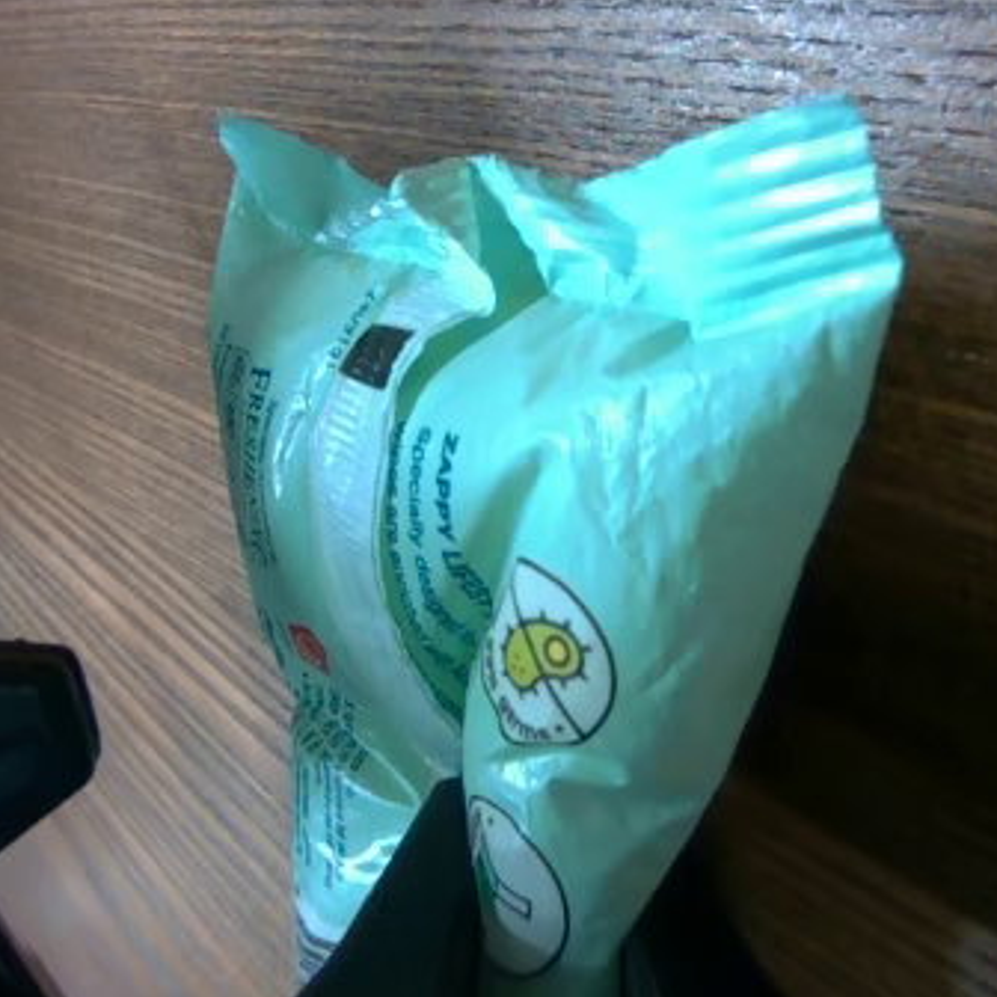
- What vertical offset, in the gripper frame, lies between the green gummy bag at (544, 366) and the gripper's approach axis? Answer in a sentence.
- In the tool frame, the green gummy bag's up/down displacement from the approach line is 0.050 m up.
